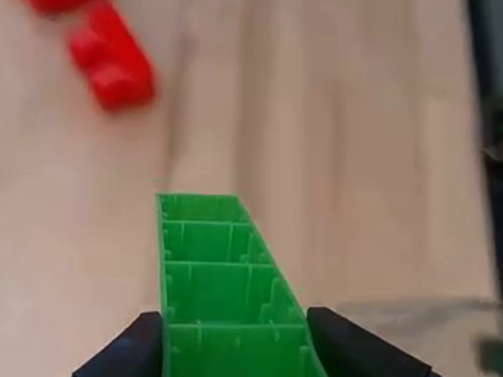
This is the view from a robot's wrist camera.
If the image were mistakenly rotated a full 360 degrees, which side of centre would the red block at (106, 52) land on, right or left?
left
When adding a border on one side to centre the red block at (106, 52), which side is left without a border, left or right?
right
